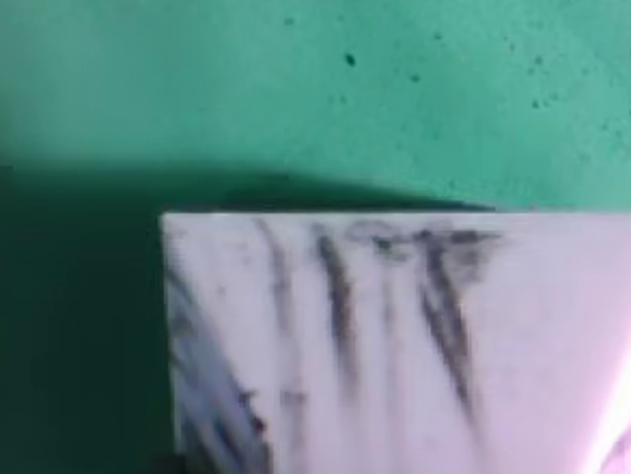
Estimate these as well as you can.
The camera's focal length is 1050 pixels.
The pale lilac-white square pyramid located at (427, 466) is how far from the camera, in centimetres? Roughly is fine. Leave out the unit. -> 10
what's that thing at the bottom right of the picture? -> it's a pale, sharp-cornered object with dark streaky smudges on it.
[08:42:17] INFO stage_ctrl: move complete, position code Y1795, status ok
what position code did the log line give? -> it gave Y1795
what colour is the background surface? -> the background surface is green.
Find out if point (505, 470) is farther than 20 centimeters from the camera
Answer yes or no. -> No.
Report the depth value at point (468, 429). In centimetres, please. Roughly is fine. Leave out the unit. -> 10
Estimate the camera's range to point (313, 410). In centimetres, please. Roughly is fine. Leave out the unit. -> 11
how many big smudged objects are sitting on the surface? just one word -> one
